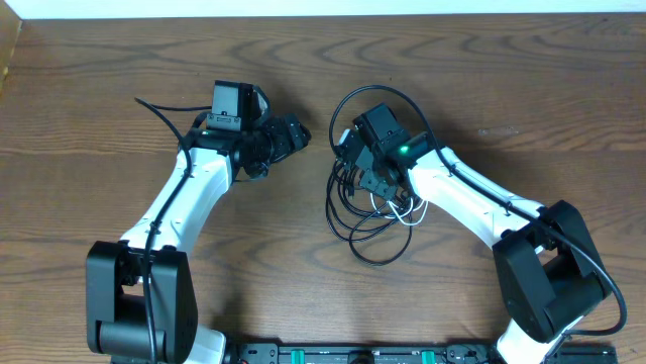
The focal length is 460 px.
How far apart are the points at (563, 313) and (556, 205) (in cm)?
10.8
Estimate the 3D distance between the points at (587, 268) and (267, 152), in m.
0.477
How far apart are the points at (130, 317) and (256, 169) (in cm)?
37.8
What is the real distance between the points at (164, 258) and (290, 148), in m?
0.355
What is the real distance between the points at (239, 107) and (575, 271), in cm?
47.6
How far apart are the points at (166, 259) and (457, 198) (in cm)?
32.8
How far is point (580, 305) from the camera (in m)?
0.467
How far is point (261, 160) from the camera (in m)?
0.752
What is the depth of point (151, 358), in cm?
45.4
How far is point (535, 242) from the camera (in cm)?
49.1
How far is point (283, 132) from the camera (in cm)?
75.7
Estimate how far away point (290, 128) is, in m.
0.773
